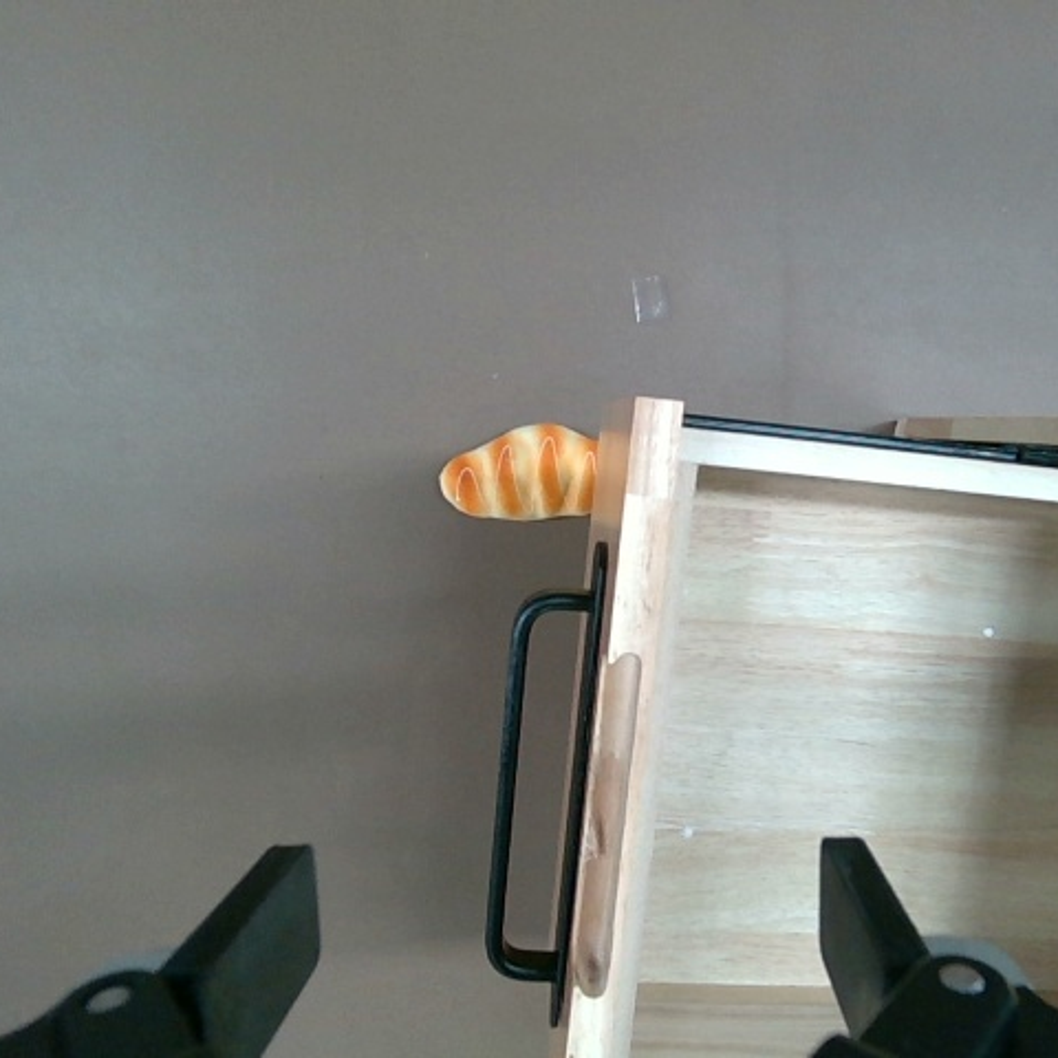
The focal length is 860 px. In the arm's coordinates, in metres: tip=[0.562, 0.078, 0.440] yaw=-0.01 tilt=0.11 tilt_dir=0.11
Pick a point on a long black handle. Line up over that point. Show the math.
Long black handle: at (523, 964)
Where the gripper would land: (543, 609)
Offset right in the picture: about -0.012 m
Offset up in the picture: about -0.151 m
Picture right, in the arm's axes = (cos(yaw), sin(yaw)) = (cos(-0.01), sin(-0.01)) = (1.000, -0.010)
Picture up, in the arm's axes = (-sin(yaw), cos(yaw)) = (0.010, 1.000)
Move = offset right * picture right + offset up * picture up = -0.012 * (1.000, -0.010) + (-0.151) * (0.010, 1.000) = (-0.014, -0.151) m
Target = tip + move = (0.562, 0.078) + (-0.014, -0.151) = (0.548, -0.073) m
Length of the move = sqrt((-0.014)^2 + (-0.151)^2) = 0.152 m
Lined up to begin with (within 0.02 m)? 0.152 >= 0.02, so no
